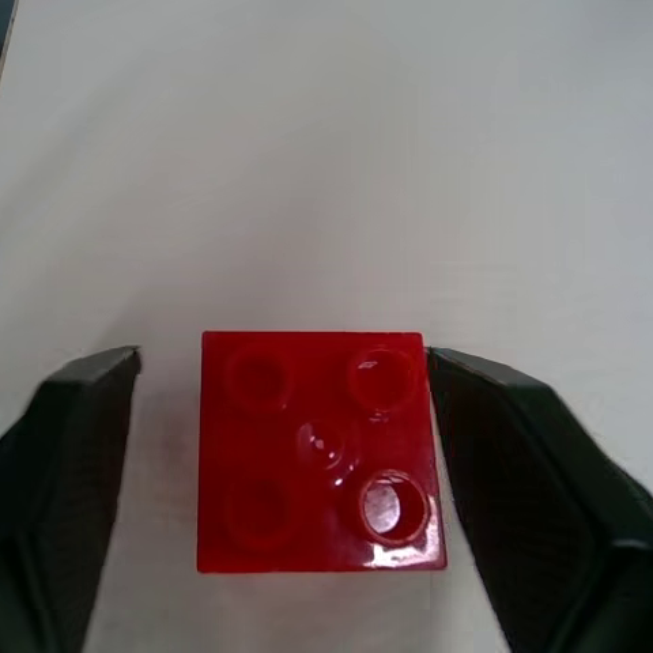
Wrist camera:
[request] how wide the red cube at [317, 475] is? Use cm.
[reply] Around 3.3 centimetres
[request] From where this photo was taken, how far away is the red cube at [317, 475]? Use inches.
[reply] Around 3.0 inches
